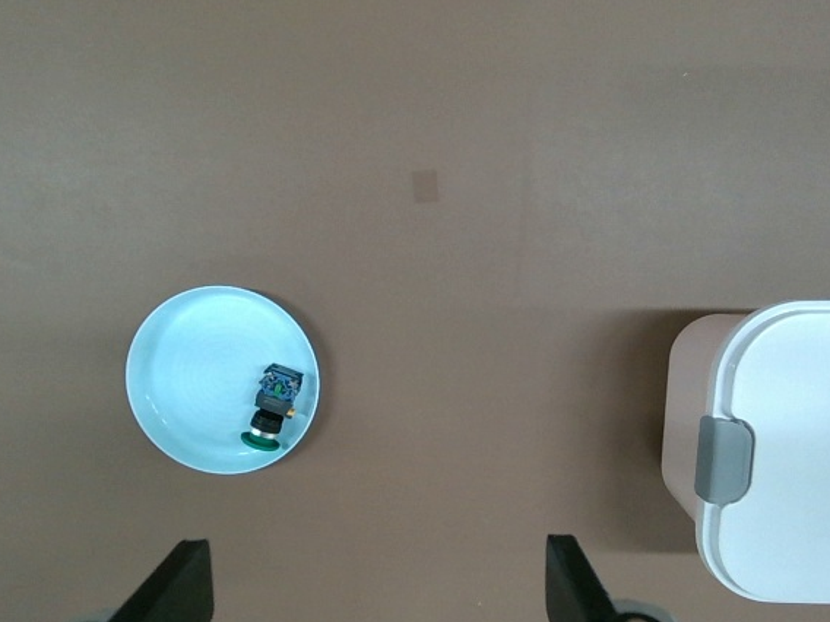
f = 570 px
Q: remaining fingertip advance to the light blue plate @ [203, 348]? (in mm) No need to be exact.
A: 391 millimetres.
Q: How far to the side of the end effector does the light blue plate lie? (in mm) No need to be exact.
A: 200 millimetres to the left.
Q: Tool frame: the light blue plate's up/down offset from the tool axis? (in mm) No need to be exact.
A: 14 millimetres up.
